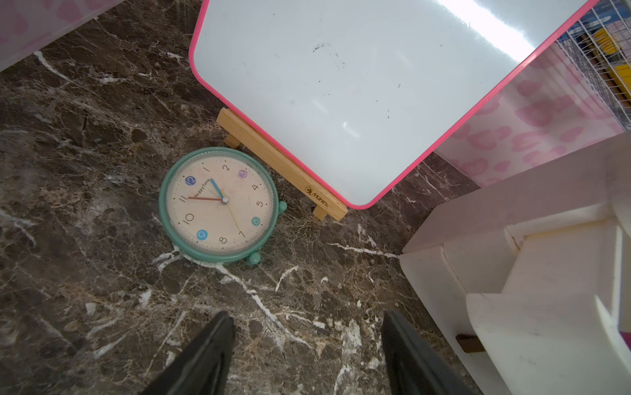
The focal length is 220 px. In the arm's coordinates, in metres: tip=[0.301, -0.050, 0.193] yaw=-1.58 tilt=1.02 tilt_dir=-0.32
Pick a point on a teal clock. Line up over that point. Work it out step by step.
Teal clock: pixel (219, 205)
Going straight down, the gripper lands at: (235, 320)
Gap right in the picture: about -0.039 m
Gap up in the picture: about 0.106 m
Picture right, in the arm's axes = (cos(yaw), sin(yaw)) = (cos(-1.58), sin(-1.58)) = (-0.009, -1.000)
Picture up, in the arm's axes = (-sin(yaw), cos(yaw)) = (1.000, -0.009)
Move = gap right * picture right + gap up * picture up = -0.039 * (-0.009, -1.000) + 0.106 * (1.000, -0.009) = (0.106, 0.038) m
Target = tip + move = (0.301, -0.050) + (0.106, 0.038) = (0.407, -0.012) m
Distance to move = sqrt(0.106^2 + 0.038^2) = 0.113 m
Lined up before the move (within 0.02 m)? 0.113 >= 0.02, so no
